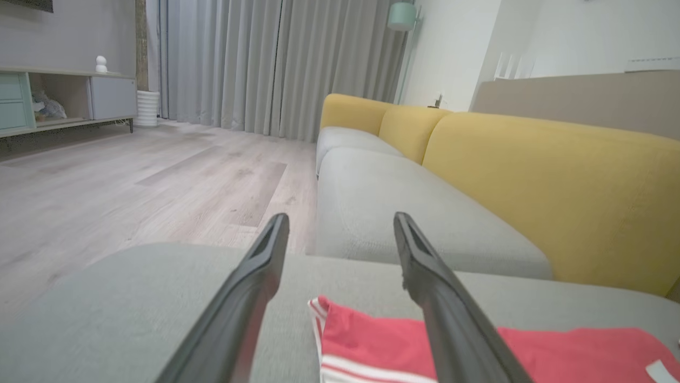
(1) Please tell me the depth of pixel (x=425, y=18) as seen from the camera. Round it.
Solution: It's roughly 278 cm from the lens.
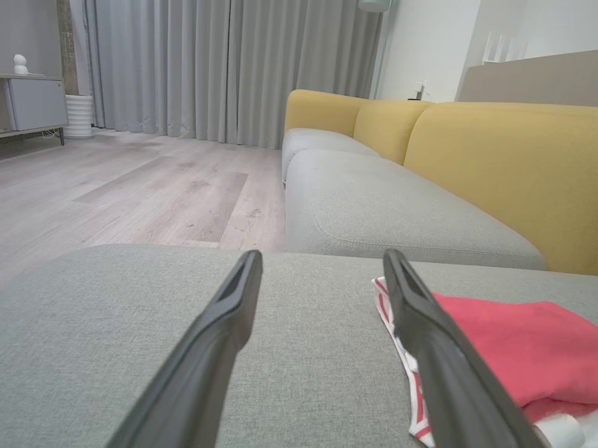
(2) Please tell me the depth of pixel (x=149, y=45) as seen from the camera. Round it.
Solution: It's roughly 312 cm from the lens.
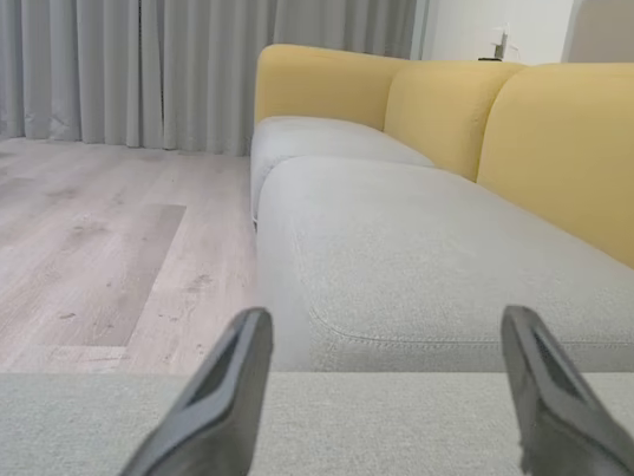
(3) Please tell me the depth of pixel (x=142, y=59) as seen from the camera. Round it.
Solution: It's roughly 341 cm from the lens.
